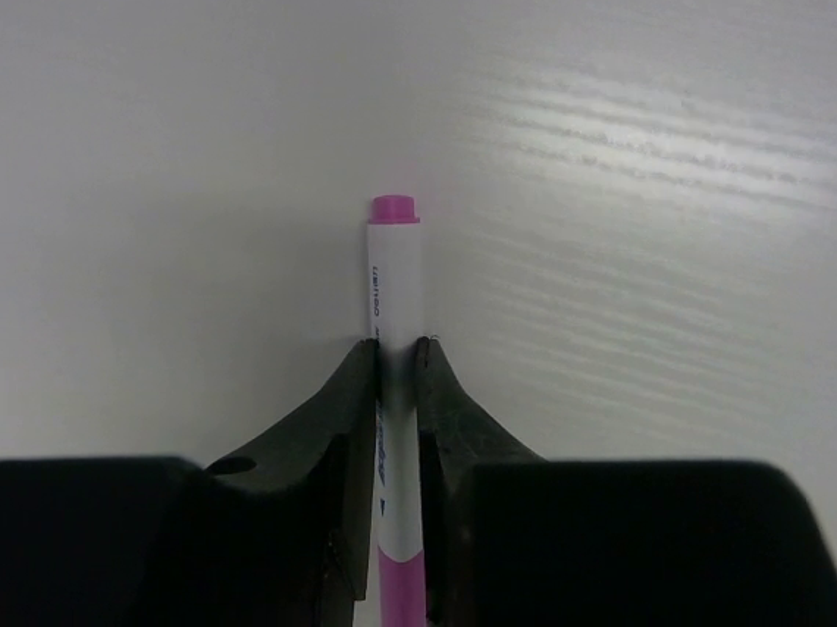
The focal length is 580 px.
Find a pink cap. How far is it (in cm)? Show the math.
Location: (392, 209)
Edge pixels: (372, 209), (414, 209)
Size in pixels = 414 − 372 = 42 px
Real size ≈ 1.0 cm
Distance from the camera = focal length × real size ÷ size in pixels = 580 × 1.0 ÷ 42 = 13.8 cm
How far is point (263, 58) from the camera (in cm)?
14.1
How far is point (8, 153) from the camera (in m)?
0.15
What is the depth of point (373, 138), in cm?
14.2
